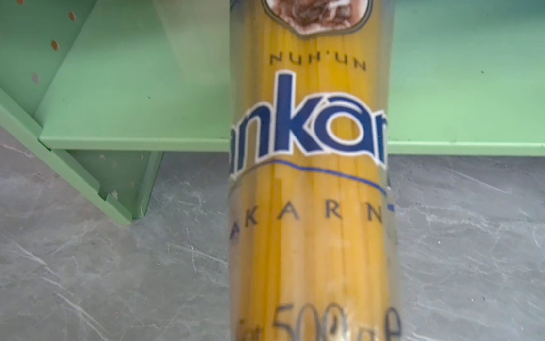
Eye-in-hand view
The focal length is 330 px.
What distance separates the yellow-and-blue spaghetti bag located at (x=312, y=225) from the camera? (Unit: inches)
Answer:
About 2.6 in.
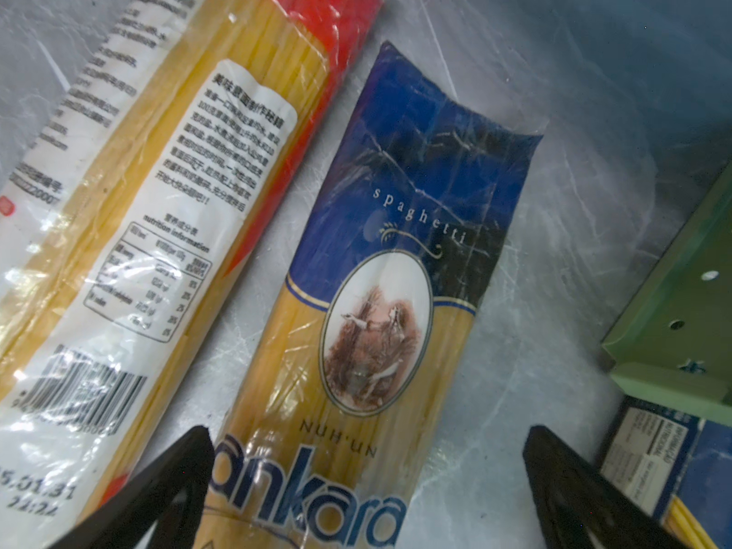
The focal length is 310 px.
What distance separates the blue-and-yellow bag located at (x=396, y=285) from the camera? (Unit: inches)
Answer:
About 4.4 in.
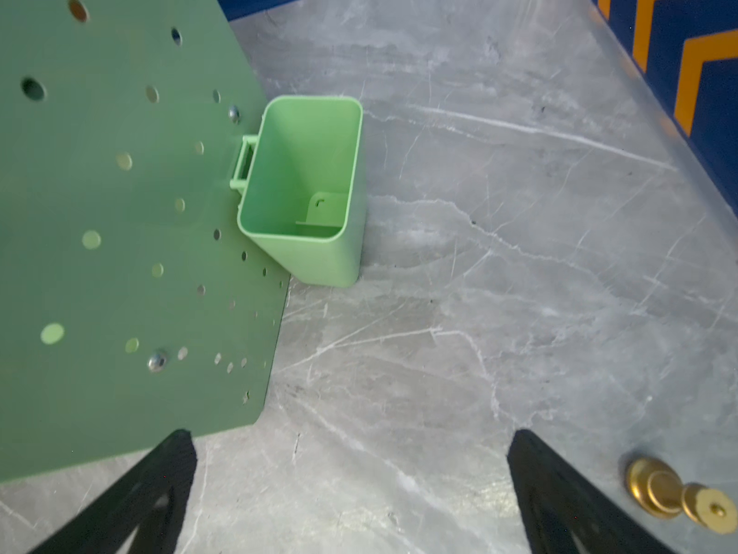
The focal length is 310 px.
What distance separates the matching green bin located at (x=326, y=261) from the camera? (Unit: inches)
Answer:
About 7.5 in.
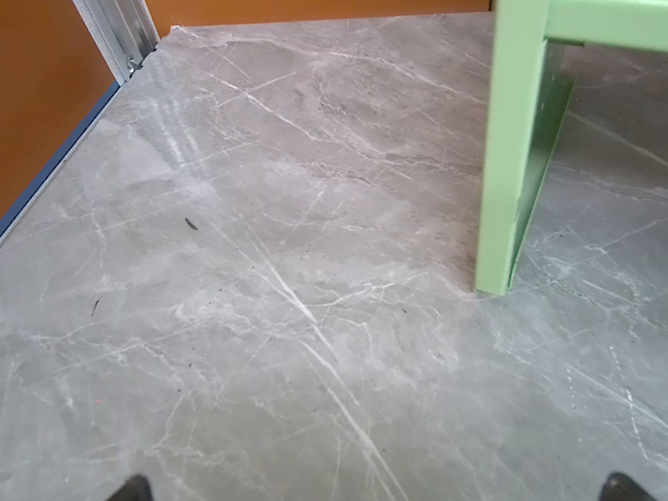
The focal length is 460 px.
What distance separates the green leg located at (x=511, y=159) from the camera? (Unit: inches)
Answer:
About 5.2 in.
